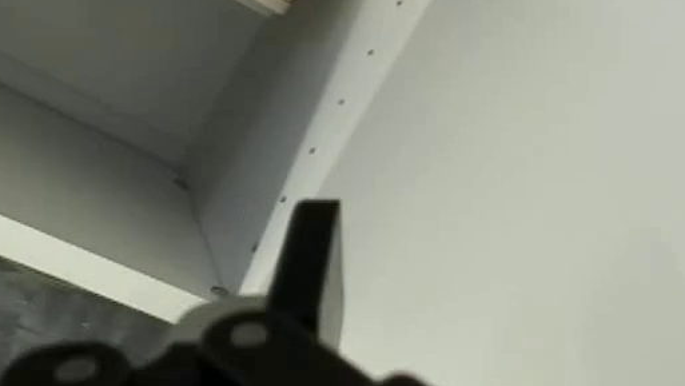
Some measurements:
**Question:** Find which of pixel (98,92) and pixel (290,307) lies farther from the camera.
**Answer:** pixel (98,92)

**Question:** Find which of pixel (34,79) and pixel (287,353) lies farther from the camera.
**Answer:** pixel (34,79)

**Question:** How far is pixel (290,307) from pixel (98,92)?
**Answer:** 74.2 cm

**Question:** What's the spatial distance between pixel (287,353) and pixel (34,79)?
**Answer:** 75.4 cm

